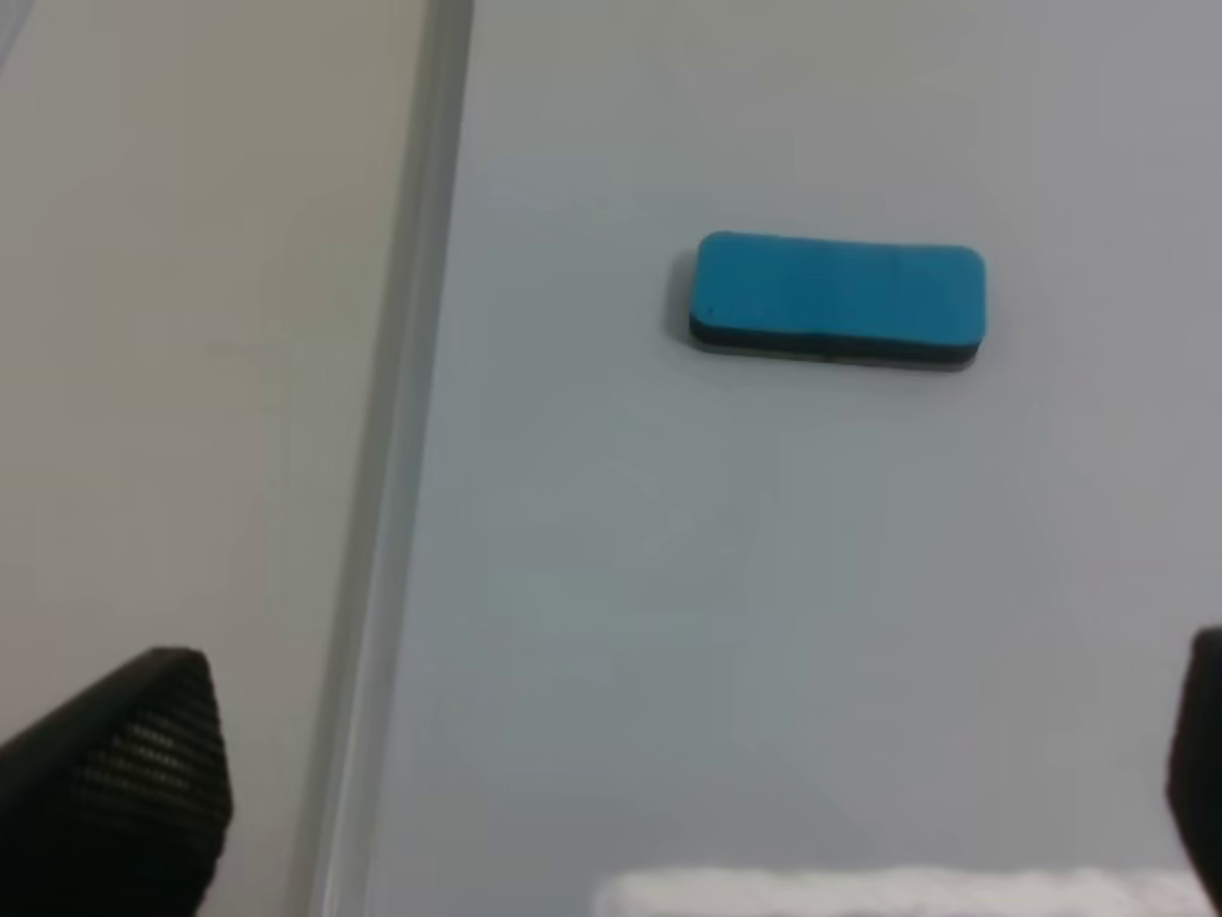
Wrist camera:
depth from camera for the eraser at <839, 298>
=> It's roughly 40.6 cm from the lens.
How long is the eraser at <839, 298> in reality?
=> Around 10.1 cm long.
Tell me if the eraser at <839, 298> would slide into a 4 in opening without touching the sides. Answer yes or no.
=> yes
